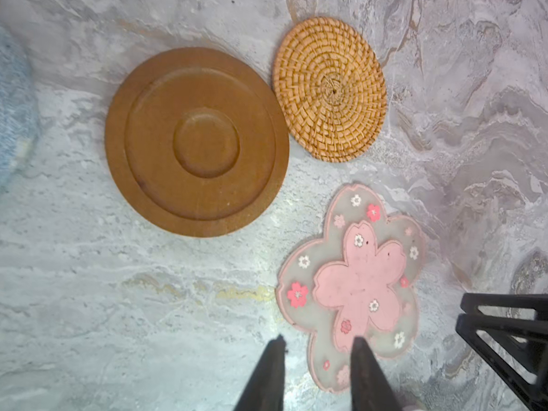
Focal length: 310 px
Question: Checking: how far is point (x=213, y=408) from my camera right now, in m? Digits only.
Answer: 0.22

Question: What distance is the tabletop at pixel (x=71, y=311) from the camera at, in m? Digits only.
Answer: 0.19

Question: Could you check which is nearer to the camera, point (x=280, y=361) or point (x=144, y=134)?
Answer: point (x=280, y=361)

Question: I want to know how far the brown wooden coaster at pixel (x=195, y=141) is from the tabletop at pixel (x=71, y=311). Measure in m. Digits only.
Answer: 0.11

